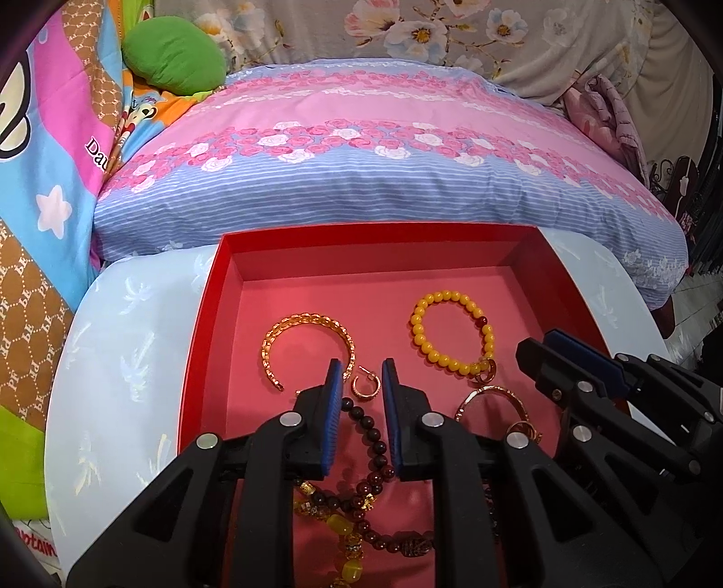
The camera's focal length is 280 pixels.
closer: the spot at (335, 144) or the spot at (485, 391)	The spot at (485, 391).
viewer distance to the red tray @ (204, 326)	13 centimeters.
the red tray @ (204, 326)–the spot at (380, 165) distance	22 centimeters.
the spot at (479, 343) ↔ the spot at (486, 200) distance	17 centimeters.
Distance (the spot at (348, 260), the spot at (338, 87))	51 centimeters.
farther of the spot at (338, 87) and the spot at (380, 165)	The spot at (338, 87).
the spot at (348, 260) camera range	20 centimeters.
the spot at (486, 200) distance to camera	27 centimeters.
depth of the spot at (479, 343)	18 centimeters.
